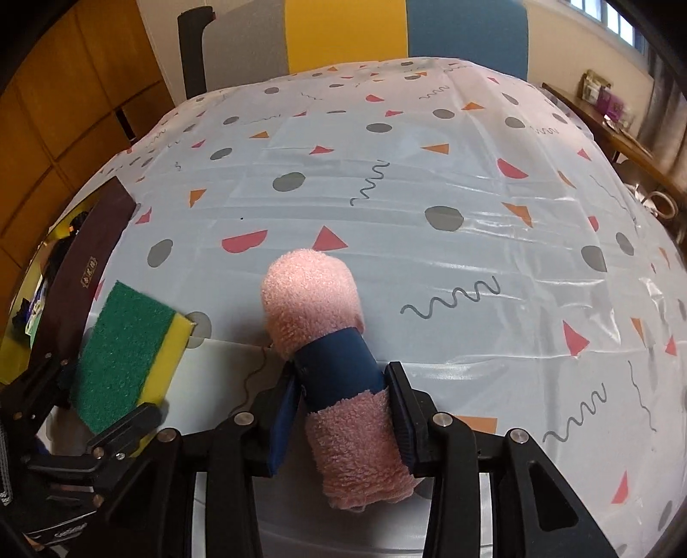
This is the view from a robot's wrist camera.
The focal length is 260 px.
Give the depth of the spot at pixel [299, 150] relative to the camera. [centimetres] Roughly is fine. Return JSON.
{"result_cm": 25}

With the spot at pixel [306, 383] as zero, what's the depth of the spot at pixel [372, 244] in centimetres? Roughly is fine. Return JSON.
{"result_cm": 8}

Depth to the spot at pixel [417, 257], please. [centimetres] Roughly is fine. Return JSON.
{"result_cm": 17}

Estimate the distance that separates the spot at pixel [381, 151] and the spot at pixel [509, 336]. [centimetres] Roughly is fine. Return JSON.
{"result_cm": 21}

Please compare the spot at pixel [509, 336] and the spot at pixel [237, 422] and say which is nearer to the camera. Return JSON.
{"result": "spot at pixel [237, 422]"}

Estimate depth: the spot at pixel [381, 151]. [centimetres] Roughly is fine. Return JSON.
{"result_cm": 23}

How far are the spot at pixel [299, 150] and the spot at pixel [237, 422] from each other in centimetres? Roughly is fine. Return JSON.
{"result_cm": 27}

